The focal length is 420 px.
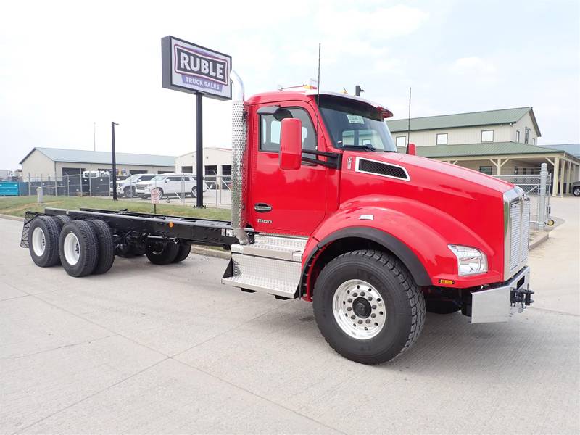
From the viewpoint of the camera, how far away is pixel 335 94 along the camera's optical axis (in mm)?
4586

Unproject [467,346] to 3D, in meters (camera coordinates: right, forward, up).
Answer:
(1.86, 4.42, -1.35)

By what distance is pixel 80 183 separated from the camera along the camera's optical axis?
33812mm

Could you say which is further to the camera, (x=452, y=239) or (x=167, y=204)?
(x=167, y=204)

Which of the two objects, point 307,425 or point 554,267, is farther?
point 554,267

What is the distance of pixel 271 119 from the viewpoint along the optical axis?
4.84 m

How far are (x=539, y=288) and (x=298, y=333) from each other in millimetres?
4262

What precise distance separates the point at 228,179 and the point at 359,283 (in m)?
28.2

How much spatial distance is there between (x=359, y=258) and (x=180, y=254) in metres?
5.45

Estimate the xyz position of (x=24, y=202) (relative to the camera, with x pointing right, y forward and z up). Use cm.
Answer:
(-1537, 2442, 86)

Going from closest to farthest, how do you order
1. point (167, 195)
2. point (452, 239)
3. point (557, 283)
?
point (452, 239) < point (557, 283) < point (167, 195)

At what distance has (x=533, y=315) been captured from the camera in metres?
5.48

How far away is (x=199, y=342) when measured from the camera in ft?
14.3

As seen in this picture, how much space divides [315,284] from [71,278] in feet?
16.2

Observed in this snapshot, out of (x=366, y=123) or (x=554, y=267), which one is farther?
(x=554, y=267)

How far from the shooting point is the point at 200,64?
51.9ft

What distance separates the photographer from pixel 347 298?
158 inches

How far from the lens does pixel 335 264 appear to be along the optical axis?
13.2ft

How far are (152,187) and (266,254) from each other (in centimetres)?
2388

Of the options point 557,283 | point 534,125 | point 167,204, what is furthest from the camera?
point 534,125

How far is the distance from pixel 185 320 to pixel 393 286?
2.63m

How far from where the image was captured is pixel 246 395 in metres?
3.29

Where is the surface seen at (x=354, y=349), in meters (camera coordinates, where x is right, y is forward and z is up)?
(0.59, 3.89, -1.22)
